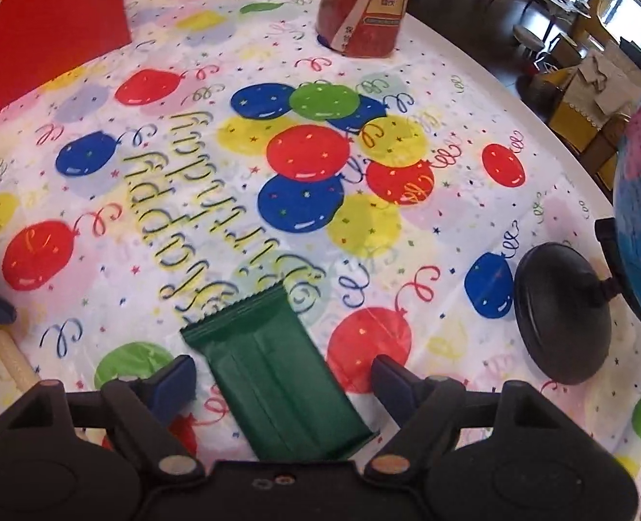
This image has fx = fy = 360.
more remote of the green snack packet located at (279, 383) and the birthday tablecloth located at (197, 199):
The birthday tablecloth
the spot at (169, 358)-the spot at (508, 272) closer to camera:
The spot at (169, 358)
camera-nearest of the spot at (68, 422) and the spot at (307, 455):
The spot at (68, 422)
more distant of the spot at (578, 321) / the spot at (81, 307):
The spot at (578, 321)
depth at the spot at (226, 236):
18.5cm
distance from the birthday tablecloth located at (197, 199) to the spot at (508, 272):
19.3cm
